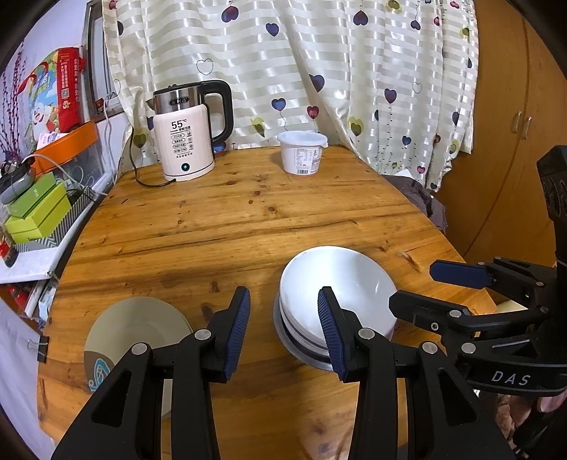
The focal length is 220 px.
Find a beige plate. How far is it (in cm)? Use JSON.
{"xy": [138, 326], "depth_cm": 19.8}
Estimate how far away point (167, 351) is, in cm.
6.9
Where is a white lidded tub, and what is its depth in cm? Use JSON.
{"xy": [301, 152], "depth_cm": 45.6}
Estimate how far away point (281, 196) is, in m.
0.435
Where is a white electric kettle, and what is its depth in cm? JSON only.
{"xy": [184, 142], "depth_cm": 43.2}
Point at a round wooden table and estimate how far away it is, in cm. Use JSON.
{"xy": [248, 219], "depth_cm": 37.6}
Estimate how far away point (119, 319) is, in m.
0.194
